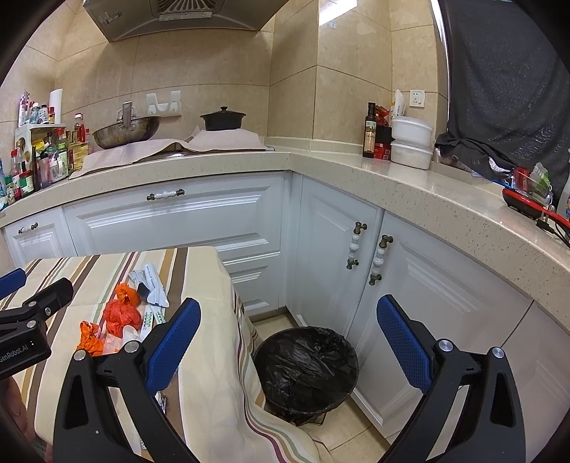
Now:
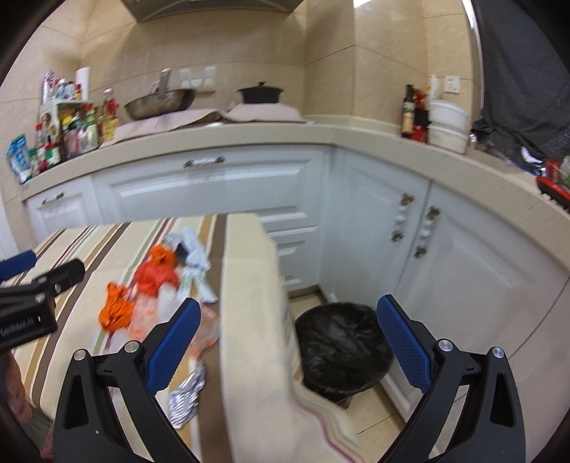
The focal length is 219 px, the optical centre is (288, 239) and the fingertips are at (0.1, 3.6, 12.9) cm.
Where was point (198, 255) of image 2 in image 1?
[158, 293]
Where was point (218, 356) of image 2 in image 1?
[177, 387]
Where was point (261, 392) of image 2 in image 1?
[212, 421]
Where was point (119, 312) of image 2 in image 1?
[92, 349]
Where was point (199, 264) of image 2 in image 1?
[158, 302]
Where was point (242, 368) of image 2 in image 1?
[195, 399]
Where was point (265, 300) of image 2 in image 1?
[216, 335]
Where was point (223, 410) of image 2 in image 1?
[183, 434]
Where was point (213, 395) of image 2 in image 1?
[176, 420]
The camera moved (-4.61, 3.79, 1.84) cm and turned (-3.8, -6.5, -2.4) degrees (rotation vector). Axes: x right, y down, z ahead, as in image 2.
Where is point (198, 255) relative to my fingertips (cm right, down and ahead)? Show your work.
Match in image 1: (158, 293)
Lens distortion: too large to triangulate
Depth ≈ 34.5 cm
Right of the camera ≈ -14.9 cm
Down from the camera ≈ 2.6 cm
From the fingertips = (right, down, depth) - fingertips = (-14.9, 2.6, 34.5) - (0.1, 3.6, 12.9) = (-15.0, -1.0, 21.6) cm
Between the fingers? no
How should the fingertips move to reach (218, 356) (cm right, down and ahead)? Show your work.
Match in image 1: (177, 387)
Lens distortion: too large to triangulate
Depth ≈ 21.4 cm
Right of the camera ≈ -7.9 cm
Down from the camera ≈ 13.2 cm
From the fingertips = (right, down, depth) - fingertips = (-7.9, 13.2, 21.4) - (0.1, 3.6, 12.9) = (-8.0, 9.6, 8.5) cm
Between the fingers? no
